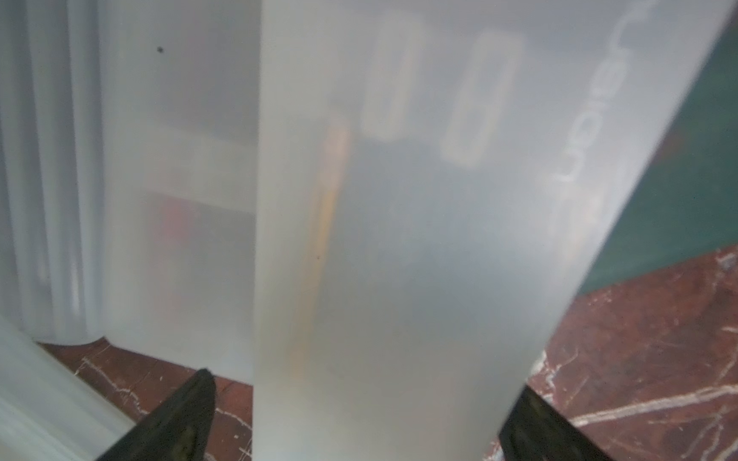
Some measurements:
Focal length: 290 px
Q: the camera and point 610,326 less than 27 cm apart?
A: yes
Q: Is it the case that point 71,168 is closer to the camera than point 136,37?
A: no
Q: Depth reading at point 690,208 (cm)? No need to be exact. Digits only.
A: 10
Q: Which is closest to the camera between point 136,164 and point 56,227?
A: point 136,164
